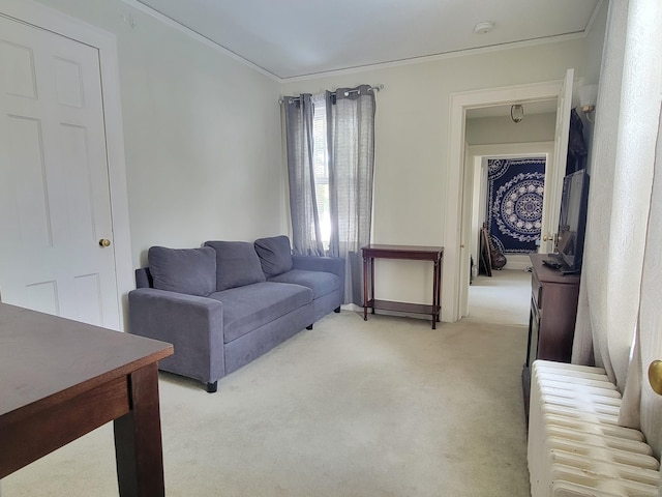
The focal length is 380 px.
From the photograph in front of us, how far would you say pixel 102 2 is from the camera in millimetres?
2467

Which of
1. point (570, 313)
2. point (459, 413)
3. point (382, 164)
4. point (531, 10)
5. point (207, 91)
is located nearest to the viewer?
point (570, 313)

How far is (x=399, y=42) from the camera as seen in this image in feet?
10.9

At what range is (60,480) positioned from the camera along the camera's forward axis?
165 cm

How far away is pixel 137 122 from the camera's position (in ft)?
8.99

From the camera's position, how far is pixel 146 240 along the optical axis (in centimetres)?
285

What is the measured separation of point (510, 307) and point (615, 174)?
3.52 m

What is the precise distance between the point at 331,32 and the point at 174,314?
2.52m

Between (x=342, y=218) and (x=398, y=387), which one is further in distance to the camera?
(x=342, y=218)

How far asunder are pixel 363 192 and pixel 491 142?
2.56 m

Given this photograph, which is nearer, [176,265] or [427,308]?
[176,265]

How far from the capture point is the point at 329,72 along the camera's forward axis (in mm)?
4035

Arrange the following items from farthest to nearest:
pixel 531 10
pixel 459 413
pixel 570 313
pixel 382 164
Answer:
pixel 382 164 → pixel 531 10 → pixel 459 413 → pixel 570 313

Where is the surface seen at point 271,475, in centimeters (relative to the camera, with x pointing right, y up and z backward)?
(-27, -102, -169)

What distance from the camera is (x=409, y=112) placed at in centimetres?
379

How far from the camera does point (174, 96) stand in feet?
9.88

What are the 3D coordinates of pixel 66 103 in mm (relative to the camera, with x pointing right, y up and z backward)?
(-1621, 892, -2316)

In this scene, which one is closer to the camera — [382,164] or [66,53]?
[66,53]

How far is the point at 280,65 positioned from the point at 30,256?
2.82 m

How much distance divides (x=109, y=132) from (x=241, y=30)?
1.36 metres

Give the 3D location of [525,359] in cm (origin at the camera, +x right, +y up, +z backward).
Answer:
(146, -83, -282)

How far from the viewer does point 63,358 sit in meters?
0.86

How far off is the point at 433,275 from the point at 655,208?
266cm
